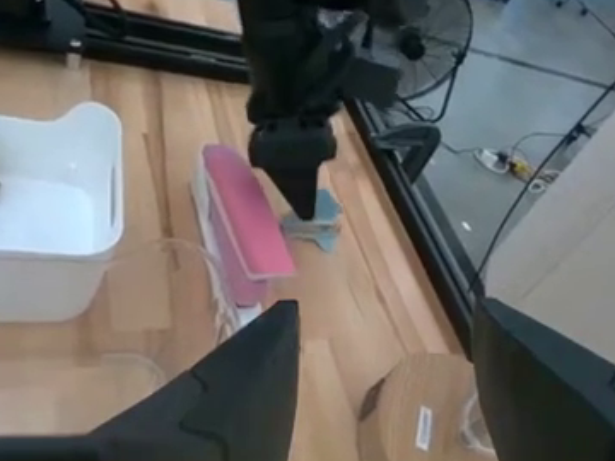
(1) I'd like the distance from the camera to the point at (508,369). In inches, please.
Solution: 3.4in
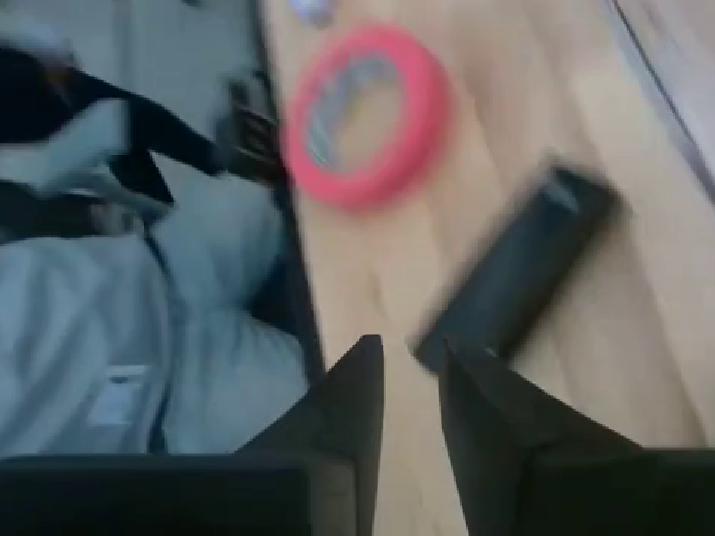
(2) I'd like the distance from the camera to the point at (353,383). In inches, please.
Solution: 3.1in
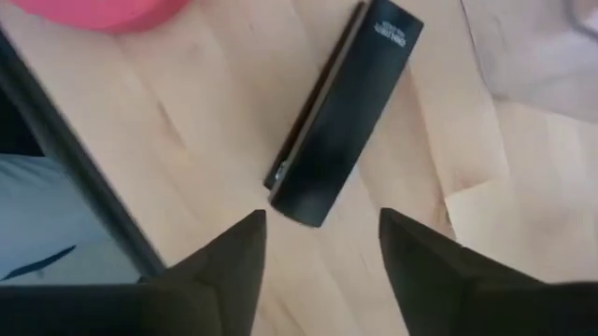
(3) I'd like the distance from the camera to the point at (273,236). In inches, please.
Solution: 8.3in
